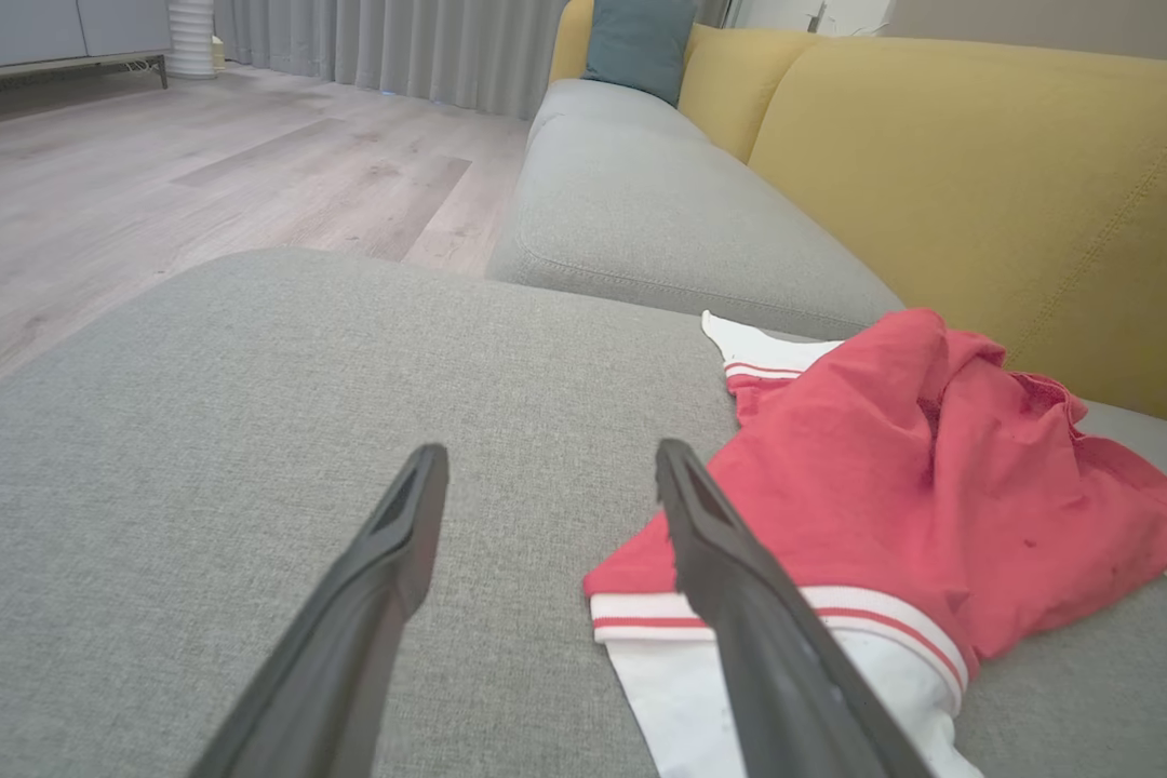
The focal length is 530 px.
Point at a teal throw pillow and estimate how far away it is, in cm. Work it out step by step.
Location: (642, 28)
Edges: (591, 34), (683, 53)
Span in the image = √((683 − 591)² + (53 − 34)²) = 94 px
Actual span ≈ 42.2 cm
Distance from the camera = focal length × actual span ÷ span in the image = 530 × 42.2 ÷ 94 = 237.9 cm
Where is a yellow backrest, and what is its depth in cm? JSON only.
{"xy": [1017, 174], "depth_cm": 61.1}
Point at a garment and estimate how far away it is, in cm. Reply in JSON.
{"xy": [960, 522], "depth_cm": 24.0}
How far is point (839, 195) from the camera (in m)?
0.98
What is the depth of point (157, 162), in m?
1.55
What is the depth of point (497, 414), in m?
0.28
